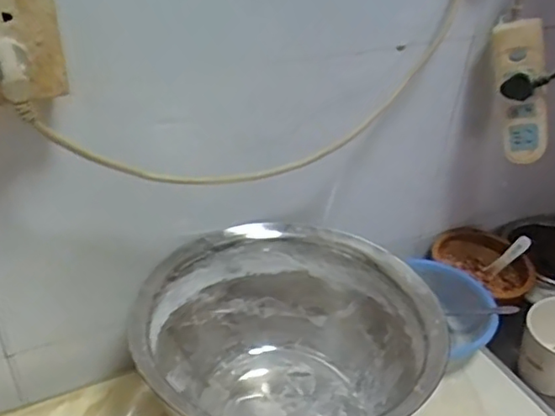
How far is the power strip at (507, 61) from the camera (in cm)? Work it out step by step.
Edges: (516, 20), (521, 164)
True size ≈ 17.7 cm
Apparent size = √((521 − 516)² + (164 − 20)²) = 144 px
Focal length ≈ 590 px
Distance = focal length × true size / apparent size = 590 × 17.7 / 144 = 72.5 cm
